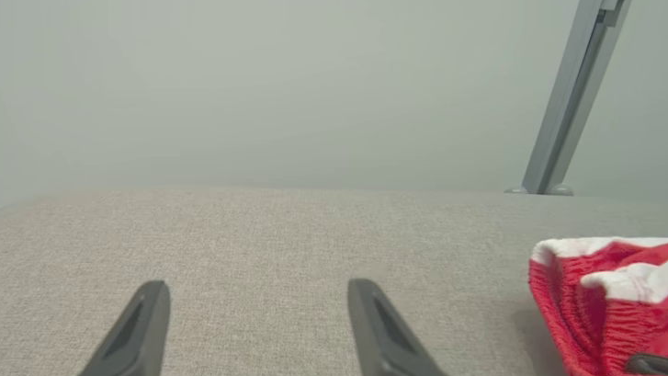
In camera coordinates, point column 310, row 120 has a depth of 68.1 centimetres.
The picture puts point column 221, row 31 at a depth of 62.6 centimetres.
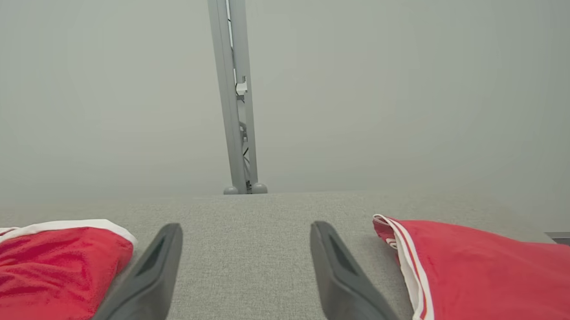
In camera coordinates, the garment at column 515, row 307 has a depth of 25.4 centimetres.
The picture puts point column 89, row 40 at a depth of 67.4 centimetres.
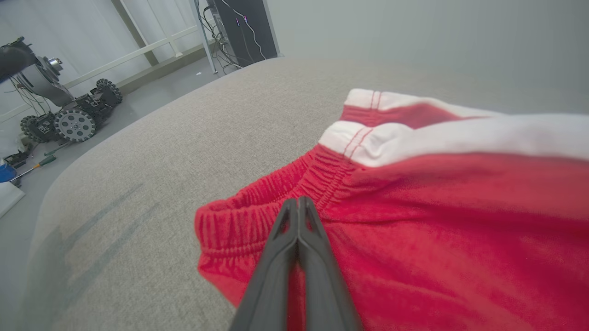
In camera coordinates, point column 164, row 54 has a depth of 205.1 centimetres.
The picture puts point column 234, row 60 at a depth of 150.8 centimetres.
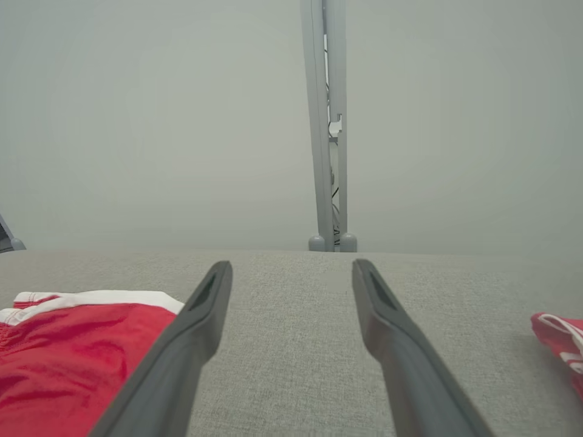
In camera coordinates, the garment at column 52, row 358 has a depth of 19.0 centimetres.
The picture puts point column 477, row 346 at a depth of 22.8 centimetres.
